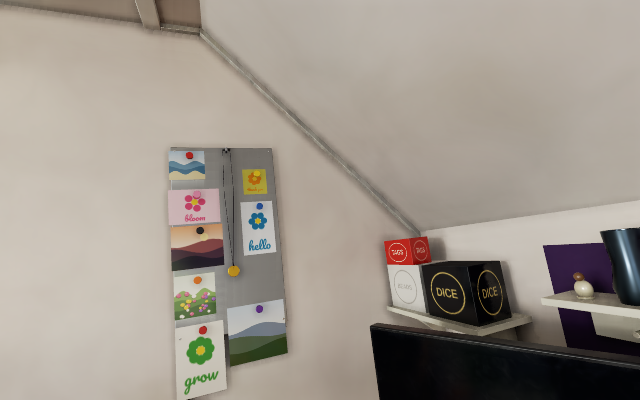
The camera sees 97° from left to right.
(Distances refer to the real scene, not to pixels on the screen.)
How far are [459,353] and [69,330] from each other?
3.552 feet

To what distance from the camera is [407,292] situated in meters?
1.110

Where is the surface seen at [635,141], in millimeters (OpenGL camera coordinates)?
(610, 113, -551)

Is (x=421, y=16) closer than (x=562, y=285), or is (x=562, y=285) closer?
(x=421, y=16)

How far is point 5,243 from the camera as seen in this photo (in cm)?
85.0

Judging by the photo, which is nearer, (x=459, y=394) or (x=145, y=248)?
(x=459, y=394)

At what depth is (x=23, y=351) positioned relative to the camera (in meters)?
0.817

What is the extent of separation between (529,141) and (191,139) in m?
1.072

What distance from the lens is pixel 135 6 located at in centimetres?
103.3

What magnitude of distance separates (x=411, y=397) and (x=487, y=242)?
22.73 inches

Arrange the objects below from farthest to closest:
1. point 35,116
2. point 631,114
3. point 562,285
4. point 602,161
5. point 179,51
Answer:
point 179,51 → point 35,116 → point 562,285 → point 602,161 → point 631,114

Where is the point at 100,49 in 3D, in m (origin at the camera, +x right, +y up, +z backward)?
(-0.802, 0.550, -1.041)

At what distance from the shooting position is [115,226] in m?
0.949

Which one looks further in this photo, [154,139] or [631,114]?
[154,139]

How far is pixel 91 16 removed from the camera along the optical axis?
1.053 meters

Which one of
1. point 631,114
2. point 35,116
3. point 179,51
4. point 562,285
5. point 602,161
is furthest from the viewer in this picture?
point 179,51

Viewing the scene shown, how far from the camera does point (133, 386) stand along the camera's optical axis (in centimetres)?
88.2

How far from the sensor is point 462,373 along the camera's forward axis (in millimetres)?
593

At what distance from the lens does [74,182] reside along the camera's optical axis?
36.85 inches

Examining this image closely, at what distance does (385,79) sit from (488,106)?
274mm

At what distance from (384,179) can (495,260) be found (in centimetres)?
48.5

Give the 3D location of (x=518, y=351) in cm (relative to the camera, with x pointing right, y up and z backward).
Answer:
(36.5, -27.9, -52.4)

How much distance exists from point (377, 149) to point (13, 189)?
1.184 metres
